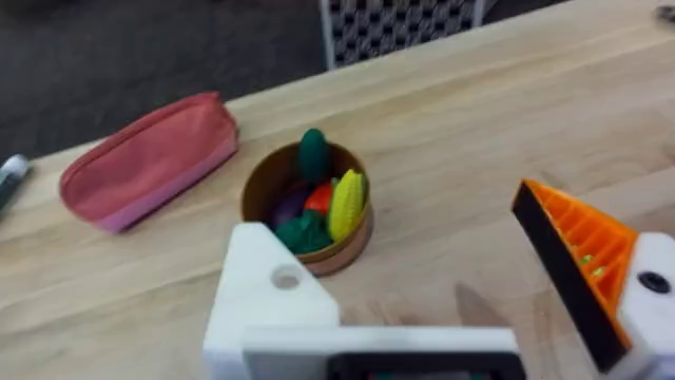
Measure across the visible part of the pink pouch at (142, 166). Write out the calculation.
Physical span ≈ 24.8 cm
Edge pixels: (73, 213), (227, 110)
Span in pixels = √((227 − 73)² + (213 − 110)²) = 185 px
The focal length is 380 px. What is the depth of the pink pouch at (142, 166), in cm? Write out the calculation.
Depth = focal length × physical span / span in pixels = 380 × 24.8 / 185 = 50.9 cm
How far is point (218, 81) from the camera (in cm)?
211.6
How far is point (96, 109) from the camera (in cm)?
208.7
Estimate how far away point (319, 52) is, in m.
2.16
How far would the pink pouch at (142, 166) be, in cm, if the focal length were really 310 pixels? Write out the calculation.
Depth = focal length × physical span / span in pixels = 310 × 24.8 / 185 = 41.6 cm
